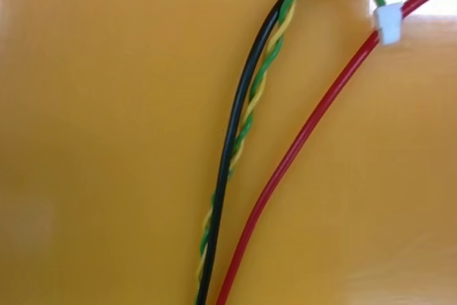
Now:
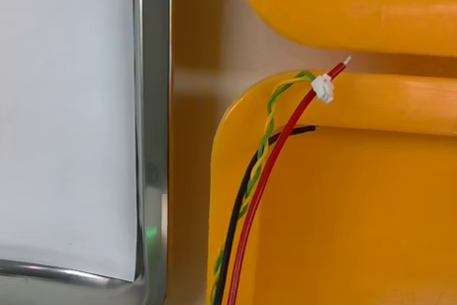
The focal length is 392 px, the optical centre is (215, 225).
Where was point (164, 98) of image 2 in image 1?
out of view
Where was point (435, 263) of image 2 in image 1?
out of view
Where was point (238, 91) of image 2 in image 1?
out of view
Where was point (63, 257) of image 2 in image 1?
out of view
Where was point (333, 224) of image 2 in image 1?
out of view
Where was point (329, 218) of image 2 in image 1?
out of view
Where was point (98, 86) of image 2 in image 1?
out of view
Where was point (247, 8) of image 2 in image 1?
out of view
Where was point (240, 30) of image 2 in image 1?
out of view
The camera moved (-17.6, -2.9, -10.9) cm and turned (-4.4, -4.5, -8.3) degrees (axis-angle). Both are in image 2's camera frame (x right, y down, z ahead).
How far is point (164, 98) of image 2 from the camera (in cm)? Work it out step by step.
Same point in image 1: out of view, so can't triangulate
Depth ≈ 14.9 cm
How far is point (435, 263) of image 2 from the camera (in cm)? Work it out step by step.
Same point in image 1: out of view, so can't triangulate
Depth ≈ 19.7 cm
